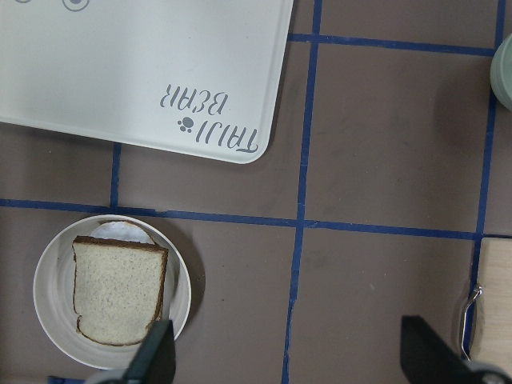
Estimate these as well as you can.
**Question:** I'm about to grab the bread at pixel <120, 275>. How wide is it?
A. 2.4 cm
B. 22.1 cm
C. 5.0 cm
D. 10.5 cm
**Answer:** D

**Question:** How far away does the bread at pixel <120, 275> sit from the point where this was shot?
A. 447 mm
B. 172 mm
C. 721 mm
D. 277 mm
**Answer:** A

